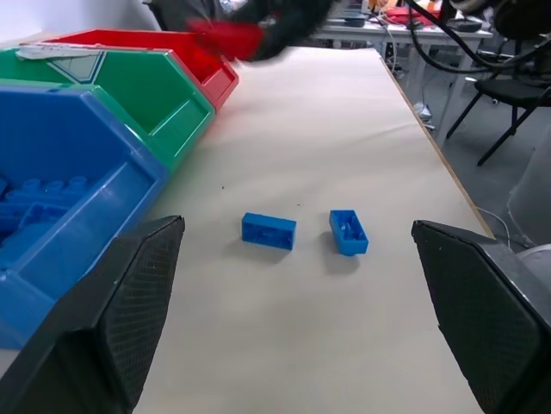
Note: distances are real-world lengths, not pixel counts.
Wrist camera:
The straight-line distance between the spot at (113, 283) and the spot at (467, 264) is 7.4 centimeters.
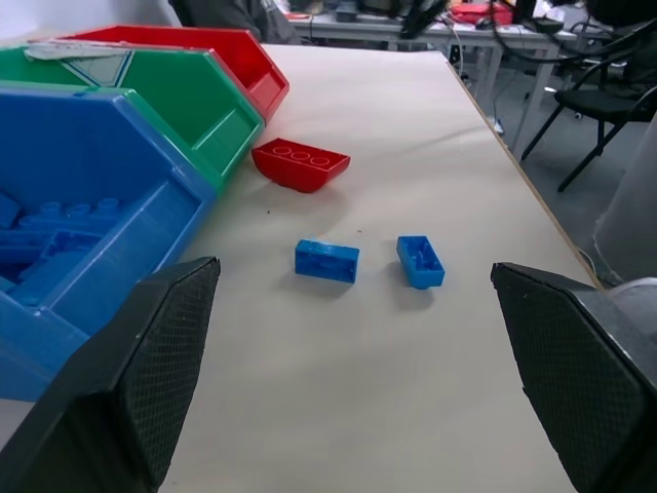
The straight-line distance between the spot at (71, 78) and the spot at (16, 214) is 12.8 centimeters.
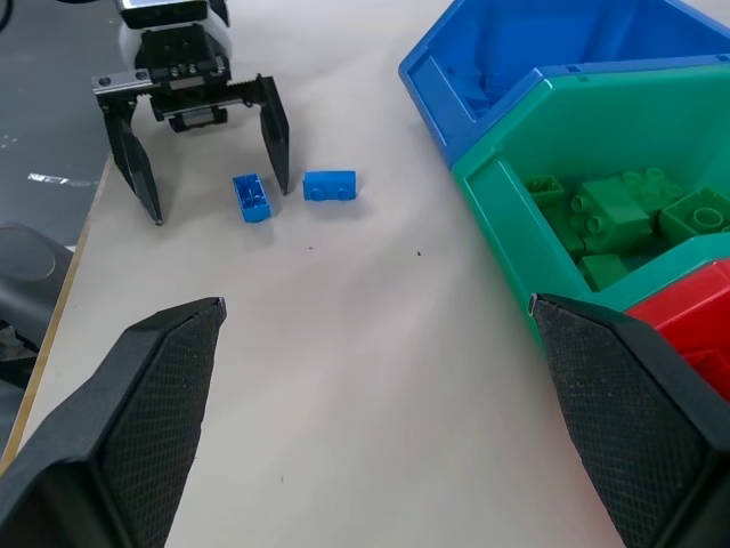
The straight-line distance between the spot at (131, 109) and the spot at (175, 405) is 24.5 centimeters.
